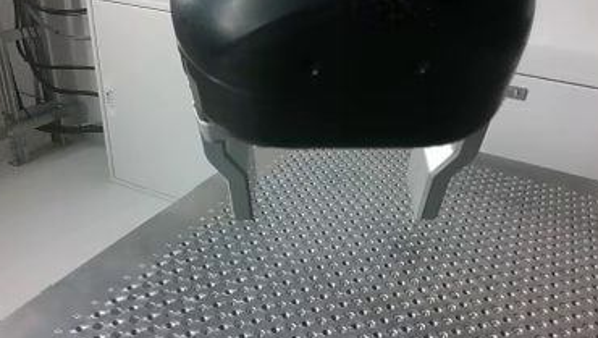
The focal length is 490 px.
estimated 3D distance, the perforated table at [369, 306] to the point at [225, 269]:
5.7 inches
the point at [8, 290] ↔ the point at [467, 293] distance:
54.4 inches
further back: the point at [467, 293] or the point at [345, 177]:
The point at [345, 177]
the perforated table at [369, 306] z-depth:
17.8 inches
the point at [576, 102] depth from viewpoint:
43.8 inches
the point at [54, 251] range from camera:
61.6 inches
depth offset the point at [91, 220] relative to the point at [225, 269]:
48.7 inches
